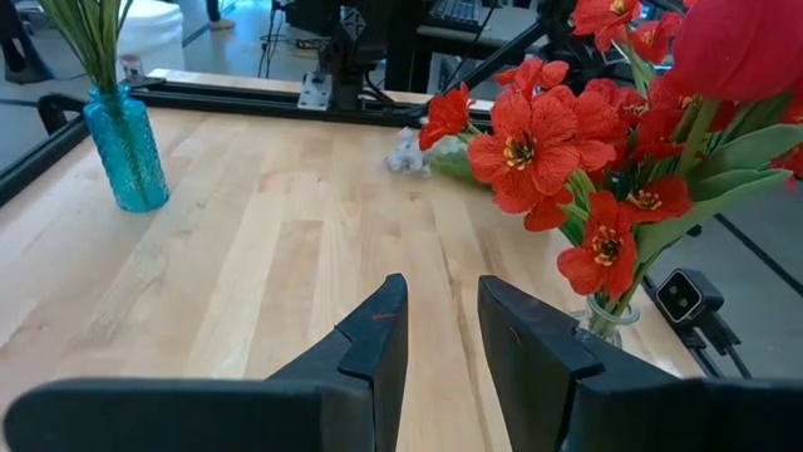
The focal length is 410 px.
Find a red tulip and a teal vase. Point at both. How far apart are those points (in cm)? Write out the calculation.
Red tulip: at (740, 35), depth ≈ 12.2 cm
Teal vase: at (116, 113), depth ≈ 41.3 cm
Offset across the image ≈ 40.3 cm
Depth offset = 41.3 - 12.2 = 29.1 cm
Total distance = √(offset across the image² + depth offset²) = √(40.3² + 29.1²) = 49.7 cm
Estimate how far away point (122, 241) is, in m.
0.429
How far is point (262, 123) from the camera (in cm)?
69.1
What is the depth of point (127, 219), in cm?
45.8
